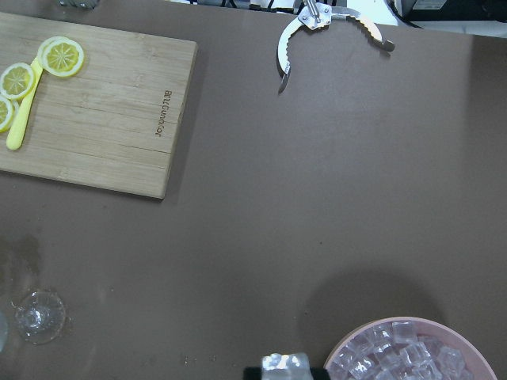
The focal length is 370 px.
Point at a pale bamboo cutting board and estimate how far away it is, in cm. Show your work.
Location: (104, 95)
Edge pixels: (74, 182), (99, 28)
Apparent span = sqrt((99 - 74)^2 + (182 - 28)^2) = 156 px
Physical span: about 23.9 cm
Depth = focal length * physical span / apparent span = 370 * 23.9 / 156 = 56.7 cm
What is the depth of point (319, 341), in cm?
48.2
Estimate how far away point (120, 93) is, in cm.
53.6
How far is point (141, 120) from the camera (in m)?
0.527
